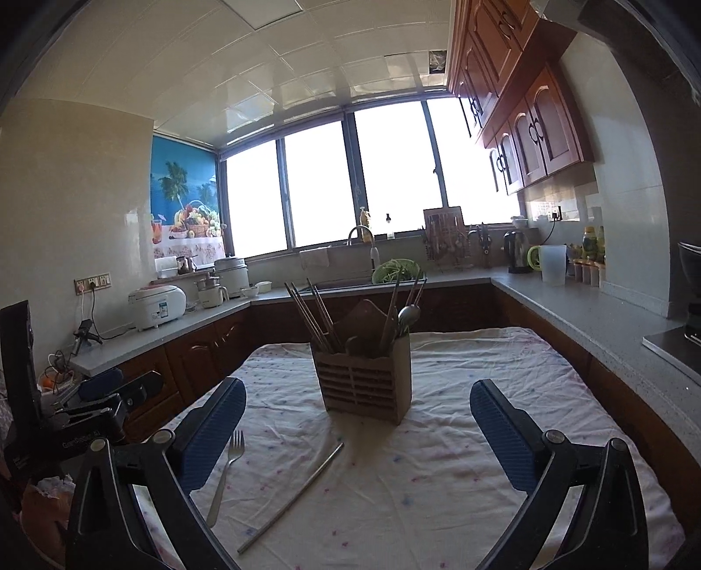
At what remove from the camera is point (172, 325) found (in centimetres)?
117.4

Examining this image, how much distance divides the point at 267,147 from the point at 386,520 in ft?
8.926

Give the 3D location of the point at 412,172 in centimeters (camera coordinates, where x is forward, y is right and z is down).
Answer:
(194.7, 45.3, -102.2)

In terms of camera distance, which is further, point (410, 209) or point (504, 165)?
point (410, 209)

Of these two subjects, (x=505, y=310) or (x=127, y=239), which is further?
(x=127, y=239)

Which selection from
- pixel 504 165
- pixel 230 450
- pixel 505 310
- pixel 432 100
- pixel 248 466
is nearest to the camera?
pixel 248 466

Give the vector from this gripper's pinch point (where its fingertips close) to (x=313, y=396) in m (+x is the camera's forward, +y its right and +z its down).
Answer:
(0.378, -0.086, 0.151)

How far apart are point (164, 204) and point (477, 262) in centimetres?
233.8

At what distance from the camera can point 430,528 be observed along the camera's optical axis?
7.61 inches

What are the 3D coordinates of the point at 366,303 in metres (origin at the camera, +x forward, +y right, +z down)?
(0.449, 0.017, 0.004)

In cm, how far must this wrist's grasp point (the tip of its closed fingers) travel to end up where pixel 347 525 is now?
21.9

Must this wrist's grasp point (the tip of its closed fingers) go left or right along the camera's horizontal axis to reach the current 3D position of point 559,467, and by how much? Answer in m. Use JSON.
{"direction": "right", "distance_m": 0.056}

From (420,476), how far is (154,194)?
2.265m

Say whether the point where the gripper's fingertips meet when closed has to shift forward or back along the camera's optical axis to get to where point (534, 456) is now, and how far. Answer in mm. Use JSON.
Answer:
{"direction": "back", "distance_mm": 73}

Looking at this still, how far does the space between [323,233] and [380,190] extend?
609mm

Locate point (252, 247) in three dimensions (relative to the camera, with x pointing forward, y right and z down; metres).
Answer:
(2.395, -0.985, -0.512)

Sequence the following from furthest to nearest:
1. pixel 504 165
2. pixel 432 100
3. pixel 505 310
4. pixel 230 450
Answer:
1. pixel 432 100
2. pixel 504 165
3. pixel 505 310
4. pixel 230 450

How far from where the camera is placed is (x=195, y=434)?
0.067m

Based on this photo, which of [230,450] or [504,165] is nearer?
[230,450]

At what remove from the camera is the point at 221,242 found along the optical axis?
2.306 meters

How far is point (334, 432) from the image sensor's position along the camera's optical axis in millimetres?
387

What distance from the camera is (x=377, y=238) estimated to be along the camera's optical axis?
6.670 feet

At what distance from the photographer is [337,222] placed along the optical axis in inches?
85.84

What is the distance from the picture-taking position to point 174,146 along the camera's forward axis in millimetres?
1628

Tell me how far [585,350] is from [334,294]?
1.240 metres

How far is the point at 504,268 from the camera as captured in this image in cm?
148.6

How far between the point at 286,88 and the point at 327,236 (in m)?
1.293
